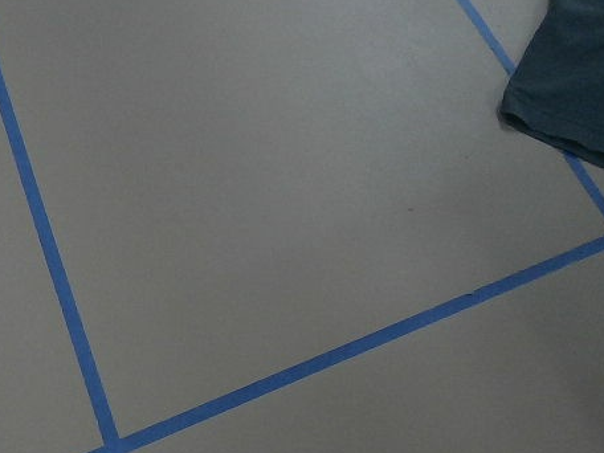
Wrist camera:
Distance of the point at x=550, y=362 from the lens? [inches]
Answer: 17.3 in
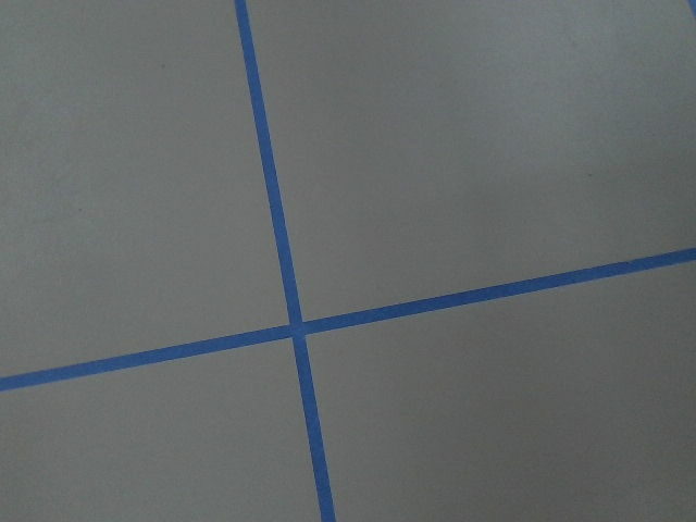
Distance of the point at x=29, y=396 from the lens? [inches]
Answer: 15.0 in
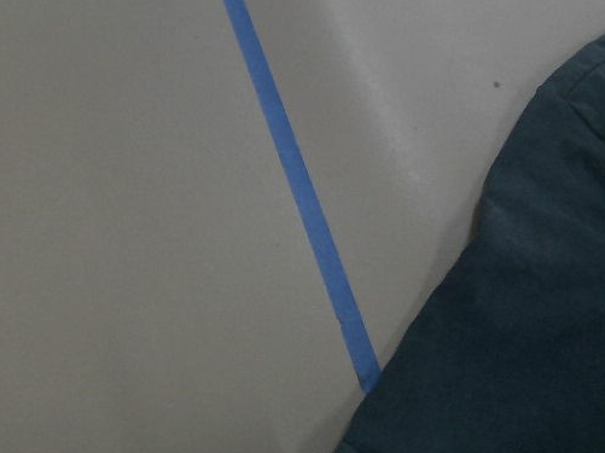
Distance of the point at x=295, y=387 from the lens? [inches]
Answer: 8.4 in
